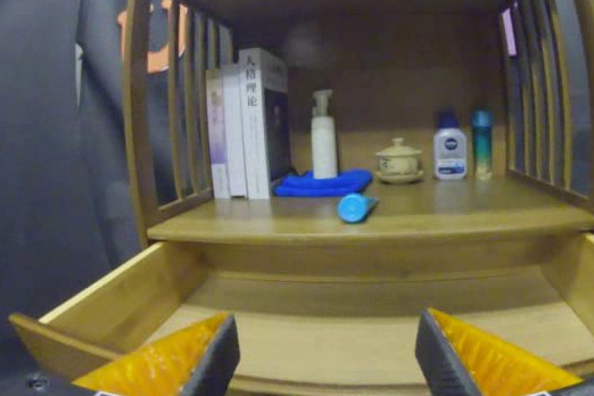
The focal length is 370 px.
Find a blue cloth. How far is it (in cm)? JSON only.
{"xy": [302, 184], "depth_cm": 57.9}
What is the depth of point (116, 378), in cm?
8.0
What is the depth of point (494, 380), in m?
0.085
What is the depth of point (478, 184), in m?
0.566
